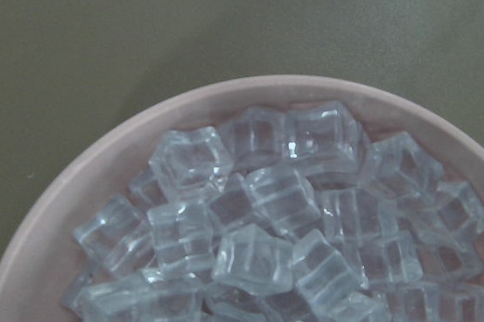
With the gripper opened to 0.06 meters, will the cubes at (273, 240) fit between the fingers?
Yes
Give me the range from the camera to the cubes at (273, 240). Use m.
Close to 0.163 meters.
